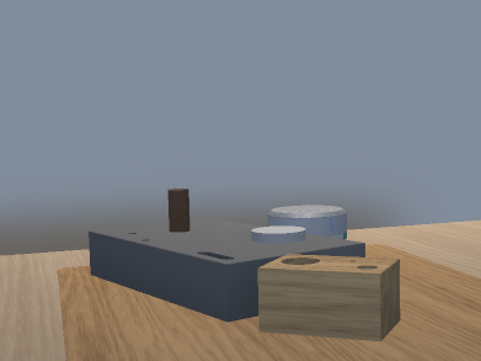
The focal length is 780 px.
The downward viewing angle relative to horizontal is 4 deg.
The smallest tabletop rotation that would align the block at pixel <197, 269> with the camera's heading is 34 deg.
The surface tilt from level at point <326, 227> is 90 deg.
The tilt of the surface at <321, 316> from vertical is 0 deg.
